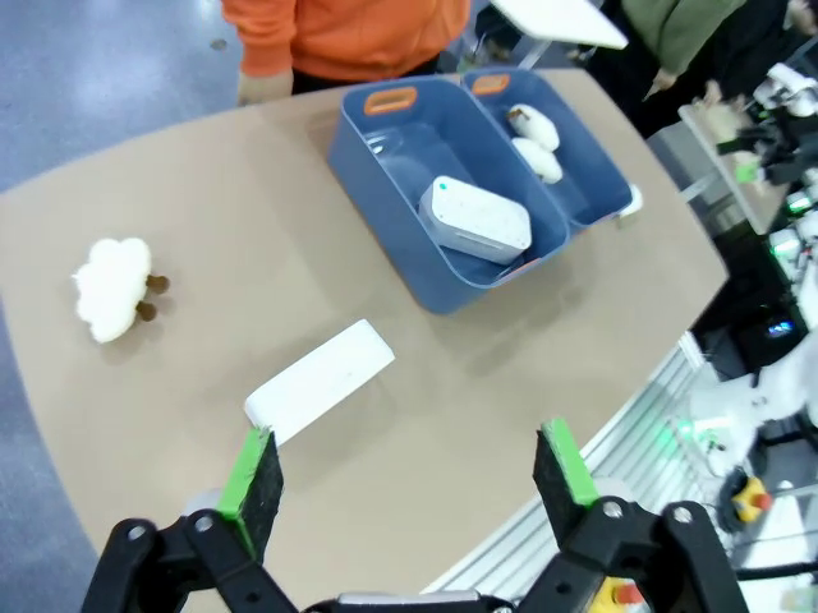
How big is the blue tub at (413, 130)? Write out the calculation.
Actual span: about 29.8 cm
Edge pixels: (377, 83), (505, 282)
Span in the image = sqrt((505 - 377)^2 + (282 - 83)^2) = 237 px
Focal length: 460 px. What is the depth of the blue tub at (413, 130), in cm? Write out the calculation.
Distance from the camera = focal length * actual span / span in the image = 460 * 29.8 / 237 = 57.8 cm
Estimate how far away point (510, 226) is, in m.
0.55
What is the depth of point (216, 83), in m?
1.66
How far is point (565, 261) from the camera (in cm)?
66.0
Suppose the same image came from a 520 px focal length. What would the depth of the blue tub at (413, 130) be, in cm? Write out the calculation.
Distance from the camera = focal length * actual span / span in the image = 520 * 29.8 / 237 = 65.4 cm
